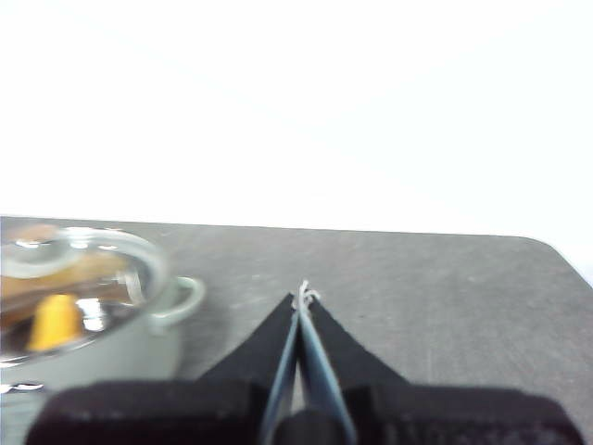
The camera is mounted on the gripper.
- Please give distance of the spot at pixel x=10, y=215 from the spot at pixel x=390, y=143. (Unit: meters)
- 0.792m
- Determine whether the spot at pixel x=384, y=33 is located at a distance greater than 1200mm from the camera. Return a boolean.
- false
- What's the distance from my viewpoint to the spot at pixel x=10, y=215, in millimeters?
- 880mm
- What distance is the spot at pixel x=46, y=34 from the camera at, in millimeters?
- 724mm
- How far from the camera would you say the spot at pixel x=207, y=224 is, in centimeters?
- 85.0cm
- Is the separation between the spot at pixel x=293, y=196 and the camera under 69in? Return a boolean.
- true
